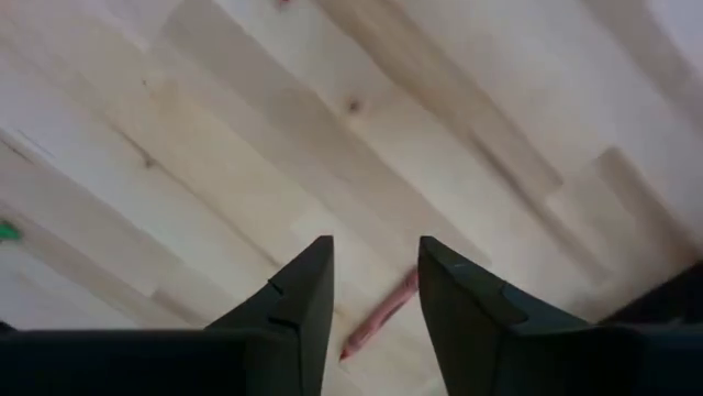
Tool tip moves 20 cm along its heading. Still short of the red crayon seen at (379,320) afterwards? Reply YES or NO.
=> NO
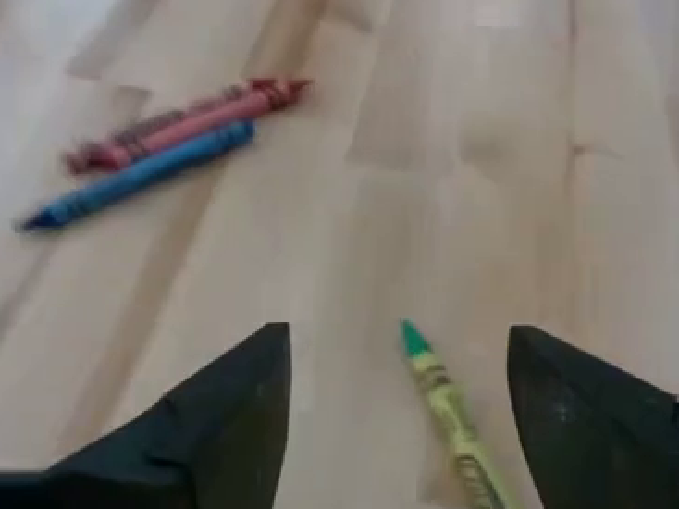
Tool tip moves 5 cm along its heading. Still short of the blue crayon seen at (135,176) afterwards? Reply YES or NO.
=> YES
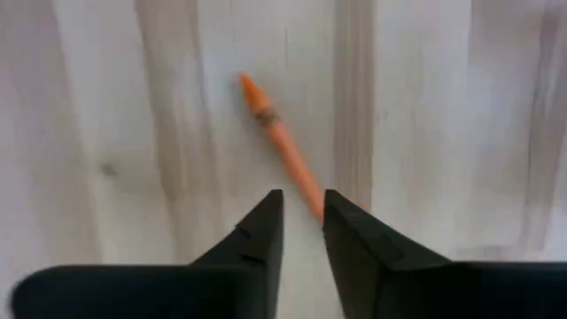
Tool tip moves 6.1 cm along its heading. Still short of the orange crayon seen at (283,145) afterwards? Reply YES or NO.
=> NO
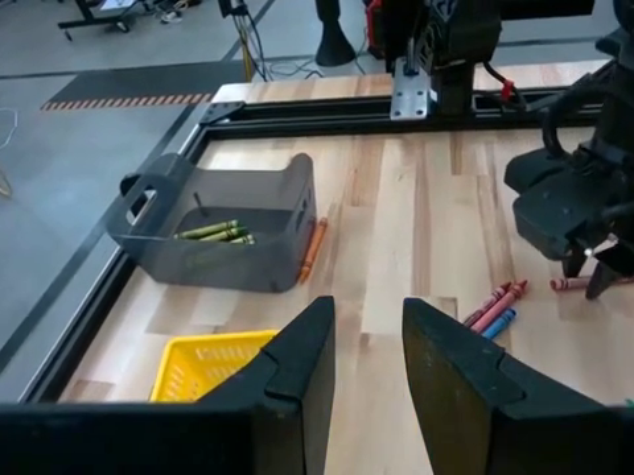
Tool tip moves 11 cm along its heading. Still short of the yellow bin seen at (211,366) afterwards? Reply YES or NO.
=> YES
